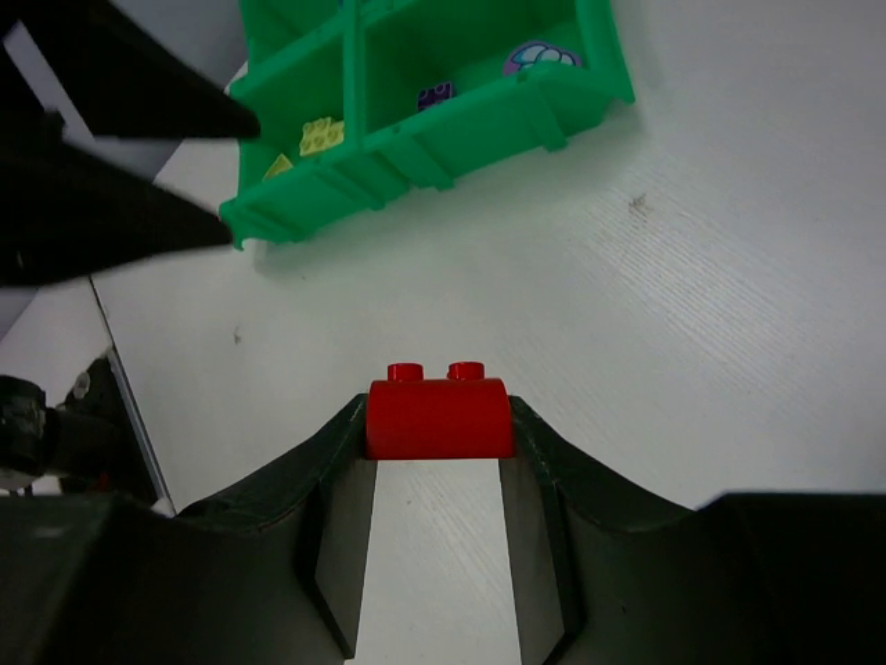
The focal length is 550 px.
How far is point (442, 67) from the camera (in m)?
0.443
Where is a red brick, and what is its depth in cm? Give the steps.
Position in the image: (440, 409)
Opposite edges: (366, 412), (510, 409)
Size in pixels = √((510 − 366)² + (412 − 409)²) = 144 px
Physical size ≈ 3.2 cm
Depth = focal length × physical size / size in pixels = 550 × 3.2 / 144 = 12.2 cm
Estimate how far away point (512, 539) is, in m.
0.115
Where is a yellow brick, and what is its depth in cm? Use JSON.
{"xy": [321, 135], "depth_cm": 47.7}
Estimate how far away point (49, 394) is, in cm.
62.6
